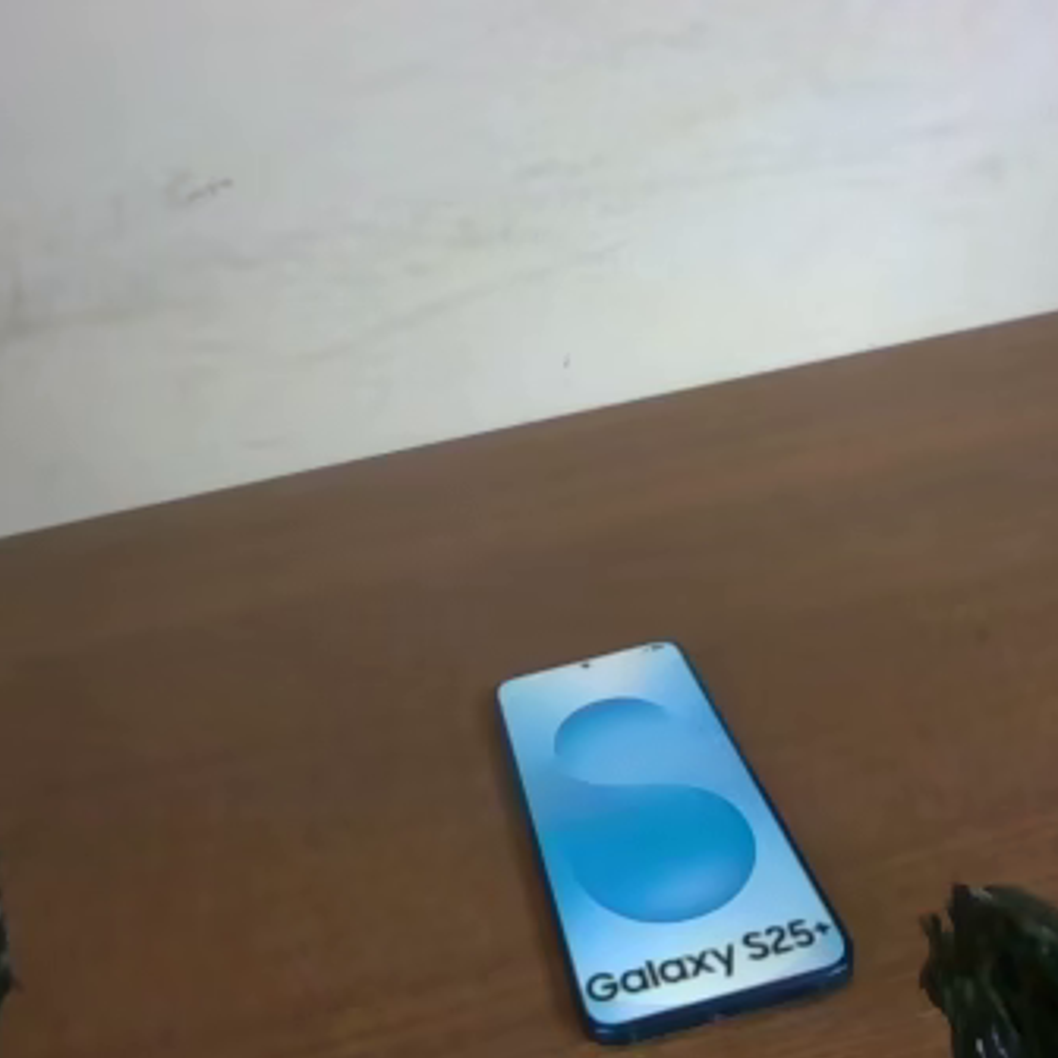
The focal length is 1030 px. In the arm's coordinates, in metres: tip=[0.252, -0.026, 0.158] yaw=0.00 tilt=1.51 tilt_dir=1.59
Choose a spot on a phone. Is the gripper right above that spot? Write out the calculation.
Phone: pixel (700, 930)
Where the gripper would land: below the picture
Error right in the picture ≈ 0.030 m
Error up in the picture ≈ 0.132 m
Picture right, in the arm's axes = (cos(yaw), sin(yaw)) = (cos(0.00), sin(0.00)) = (1.000, 0.000)
Picture up, in the arm's axes = (-sin(yaw), cos(yaw)) = (0.000, 1.000)
Move = error right * picture right + error up * picture up = 0.030 * (1.000, 0.000) + 0.132 * (0.000, 1.000) = (0.030, 0.132) m
Goal = tip + move = (0.252, -0.026) + (0.030, 0.132) = (0.282, 0.106) m
Length of the move = sqrt(0.030^2 + 0.132^2) = 0.135 m
Lined up (within 0.02 m)? 0.135 >= 0.02, so no
